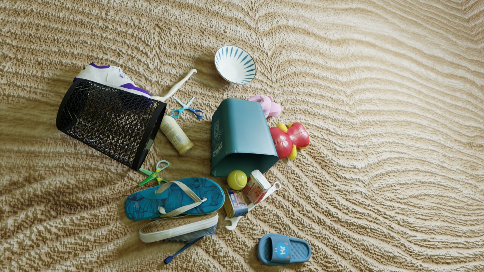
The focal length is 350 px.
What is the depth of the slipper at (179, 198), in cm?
102.4
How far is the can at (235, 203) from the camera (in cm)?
114.0
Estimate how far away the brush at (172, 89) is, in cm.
121.8
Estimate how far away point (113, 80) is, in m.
1.06
